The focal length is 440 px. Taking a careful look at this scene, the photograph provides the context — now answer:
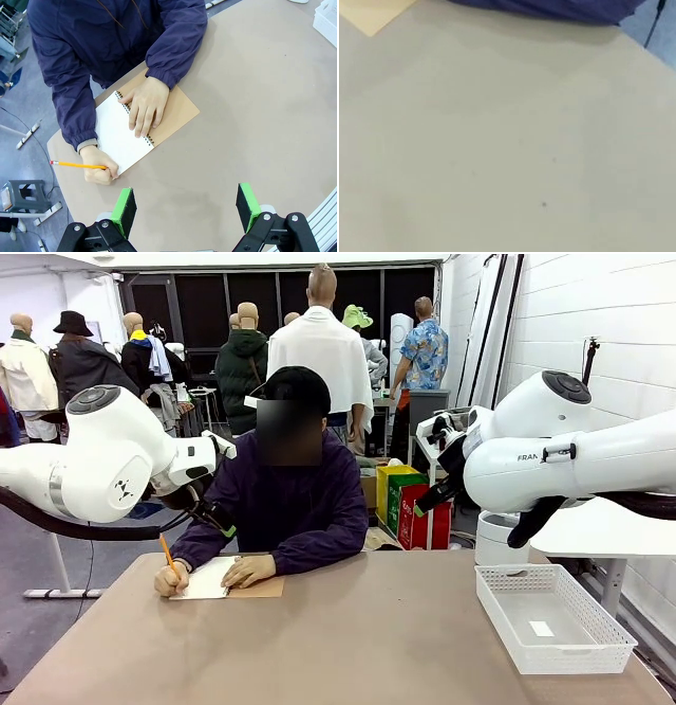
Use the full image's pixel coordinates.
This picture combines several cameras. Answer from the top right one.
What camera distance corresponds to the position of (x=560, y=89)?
1.725 ft

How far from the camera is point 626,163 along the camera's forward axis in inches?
19.33

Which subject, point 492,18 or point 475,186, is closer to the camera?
point 475,186

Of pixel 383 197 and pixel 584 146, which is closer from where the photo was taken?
pixel 383 197

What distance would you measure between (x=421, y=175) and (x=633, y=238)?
0.237 metres

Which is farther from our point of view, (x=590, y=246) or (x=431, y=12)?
(x=431, y=12)

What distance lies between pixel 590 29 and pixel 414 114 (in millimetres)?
251

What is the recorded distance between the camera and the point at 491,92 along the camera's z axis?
0.517 meters

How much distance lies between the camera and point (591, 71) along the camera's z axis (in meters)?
0.541

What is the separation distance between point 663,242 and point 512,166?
18.5 cm

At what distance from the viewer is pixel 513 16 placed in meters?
0.569

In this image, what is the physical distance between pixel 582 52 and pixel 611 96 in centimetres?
6.9

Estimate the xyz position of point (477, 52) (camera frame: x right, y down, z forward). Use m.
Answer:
(-0.037, -0.089, 0.540)

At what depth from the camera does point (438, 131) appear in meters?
0.492

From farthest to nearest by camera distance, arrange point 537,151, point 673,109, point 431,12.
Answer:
point 431,12 → point 673,109 → point 537,151

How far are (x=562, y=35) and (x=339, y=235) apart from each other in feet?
1.176

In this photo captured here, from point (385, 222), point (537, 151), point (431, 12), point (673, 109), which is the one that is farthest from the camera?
point (431, 12)

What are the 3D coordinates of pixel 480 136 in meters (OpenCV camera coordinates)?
(-0.030, 0.011, 0.493)

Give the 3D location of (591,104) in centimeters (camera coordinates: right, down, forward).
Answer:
(9.9, -2.6, 52.0)

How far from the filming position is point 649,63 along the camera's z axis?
555mm

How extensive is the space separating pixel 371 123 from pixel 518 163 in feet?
0.565

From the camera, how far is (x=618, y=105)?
20.59 inches

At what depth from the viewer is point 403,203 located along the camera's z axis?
17.89 inches
